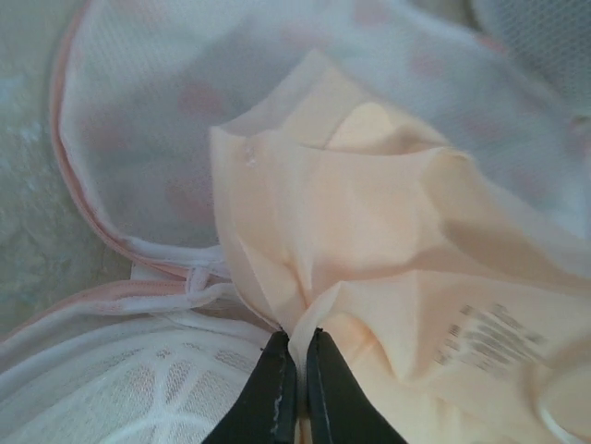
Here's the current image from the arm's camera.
Question: Please report the distance between the lens and the spot at (452, 136). (in cm) Tell me briefly.
Answer: 21.6 centimeters.

Question: If you stretched a string from the spot at (192, 251) straight to the spot at (112, 417), how long would it be? (in cm) Tell me briefly.
Answer: Best guess: 7.3 centimeters.

Question: For this image, determine the depth of the spot at (112, 417). (in cm) Tell me briefly.
Answer: About 14.3 centimeters from the camera.

Question: Which one's further back, the spot at (283, 89) or the spot at (53, 420)? Tell me briefly.
Answer: The spot at (283, 89), it's more distant.

Question: In three-dimensional space, how far apart are the spot at (27, 425) and the spot at (53, 420)? (in cm) Tell me briefly.
Answer: That's roughly 0.8 centimeters.

Question: Does the camera see the spot at (27, 425) from a shorter distance than the spot at (208, 59)?
Answer: yes

Question: i need the depth for the spot at (192, 251)
(in cm) Tell me briefly.
Answer: Approximately 15.6 centimeters.

